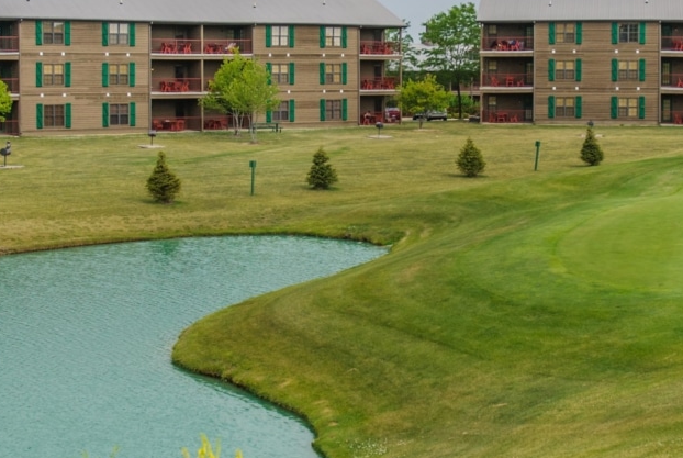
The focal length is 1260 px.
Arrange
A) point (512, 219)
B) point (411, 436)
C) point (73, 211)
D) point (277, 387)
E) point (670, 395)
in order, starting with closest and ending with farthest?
point (670, 395) → point (411, 436) → point (277, 387) → point (512, 219) → point (73, 211)

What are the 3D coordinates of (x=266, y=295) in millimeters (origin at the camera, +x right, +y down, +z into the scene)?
(-2031, 1810, 34287)

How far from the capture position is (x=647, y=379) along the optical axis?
20.1 meters

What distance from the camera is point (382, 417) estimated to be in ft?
76.7

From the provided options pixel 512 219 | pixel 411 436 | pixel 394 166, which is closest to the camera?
pixel 411 436

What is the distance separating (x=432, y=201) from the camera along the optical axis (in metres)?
50.8

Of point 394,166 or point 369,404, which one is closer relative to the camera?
point 369,404

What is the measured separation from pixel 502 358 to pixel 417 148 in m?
51.4

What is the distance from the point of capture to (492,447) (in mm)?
18622

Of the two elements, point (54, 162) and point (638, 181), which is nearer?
point (638, 181)

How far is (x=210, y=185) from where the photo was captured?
198 ft

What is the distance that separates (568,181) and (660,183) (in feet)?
28.6

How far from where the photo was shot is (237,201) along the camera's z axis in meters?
55.5

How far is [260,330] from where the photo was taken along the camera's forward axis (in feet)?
99.8

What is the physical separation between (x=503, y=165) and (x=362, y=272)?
3479cm

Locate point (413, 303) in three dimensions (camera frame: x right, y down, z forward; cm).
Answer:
(162, 168, 2843)

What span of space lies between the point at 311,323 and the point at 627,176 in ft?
73.1

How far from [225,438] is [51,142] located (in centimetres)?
5934

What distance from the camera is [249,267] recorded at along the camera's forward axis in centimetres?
4238

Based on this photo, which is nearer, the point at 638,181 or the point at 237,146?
the point at 638,181

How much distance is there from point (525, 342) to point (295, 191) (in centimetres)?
3552

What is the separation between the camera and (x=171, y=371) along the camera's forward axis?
94.9ft

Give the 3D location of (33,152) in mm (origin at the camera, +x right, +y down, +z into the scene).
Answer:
(-17880, -4474, 73848)
